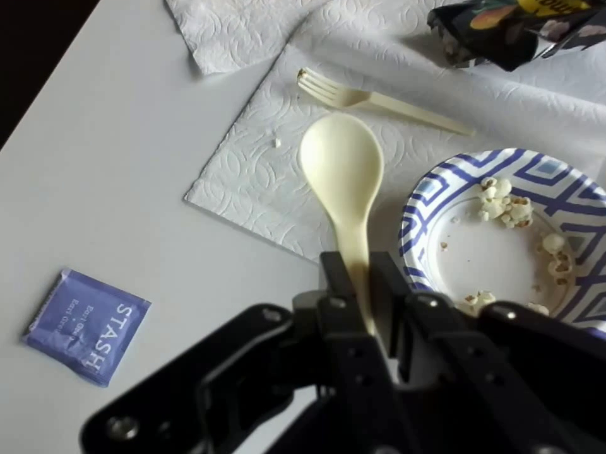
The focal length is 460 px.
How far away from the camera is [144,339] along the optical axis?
0.324 metres

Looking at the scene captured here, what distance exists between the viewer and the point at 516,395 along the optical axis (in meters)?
0.086

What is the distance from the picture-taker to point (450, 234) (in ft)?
1.153

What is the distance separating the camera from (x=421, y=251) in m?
0.329

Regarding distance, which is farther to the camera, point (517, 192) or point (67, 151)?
point (67, 151)

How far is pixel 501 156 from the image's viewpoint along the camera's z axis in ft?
1.102

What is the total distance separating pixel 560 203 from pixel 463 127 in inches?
3.73

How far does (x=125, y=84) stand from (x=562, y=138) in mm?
371

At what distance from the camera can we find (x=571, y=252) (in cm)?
33.8

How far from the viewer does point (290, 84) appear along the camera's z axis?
1.343 feet

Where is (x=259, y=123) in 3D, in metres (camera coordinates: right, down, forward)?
(-0.037, -0.088, 0.395)

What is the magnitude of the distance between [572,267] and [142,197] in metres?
0.323

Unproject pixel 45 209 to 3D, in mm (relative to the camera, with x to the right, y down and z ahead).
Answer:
(-211, -14, 368)

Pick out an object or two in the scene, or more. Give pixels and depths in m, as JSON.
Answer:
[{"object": "bowl", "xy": [492, 255], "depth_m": 0.344}, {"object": "spoon", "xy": [344, 176], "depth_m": 0.183}]

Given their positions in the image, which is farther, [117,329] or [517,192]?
[517,192]

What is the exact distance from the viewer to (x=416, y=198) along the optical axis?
0.325m

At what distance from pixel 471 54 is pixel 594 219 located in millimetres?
157

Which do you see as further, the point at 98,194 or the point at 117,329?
the point at 98,194
